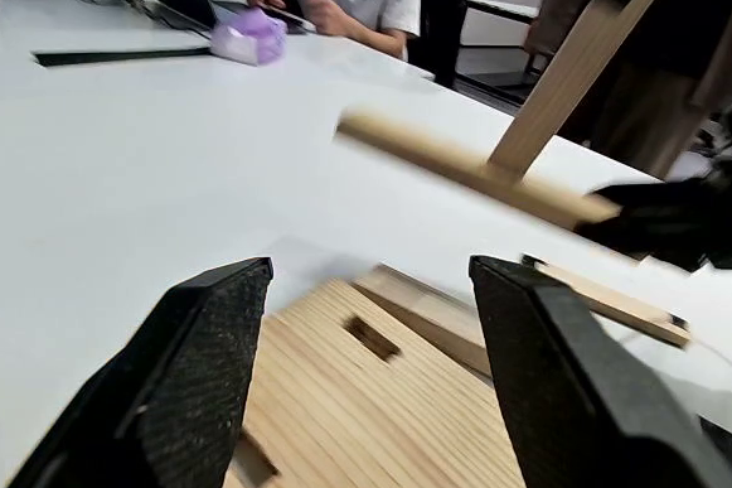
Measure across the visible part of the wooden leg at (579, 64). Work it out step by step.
Real span: about 2.2 cm
Edge pixels: (559, 50), (596, 77)
Span in the image = sqrt((596 - 559)^2 + (77 - 50)^2) = 46 px
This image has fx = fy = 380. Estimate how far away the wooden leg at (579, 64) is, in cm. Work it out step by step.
Depth = focal length * real span / span in the image = 380 * 2.2 / 46 = 18.2 cm
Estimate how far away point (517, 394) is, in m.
0.072
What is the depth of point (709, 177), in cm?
20.2
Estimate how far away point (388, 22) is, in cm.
101.6
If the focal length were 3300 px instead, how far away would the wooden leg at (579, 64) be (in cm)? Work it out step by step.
Depth = focal length * real span / span in the image = 3300 * 2.2 / 46 = 157.8 cm
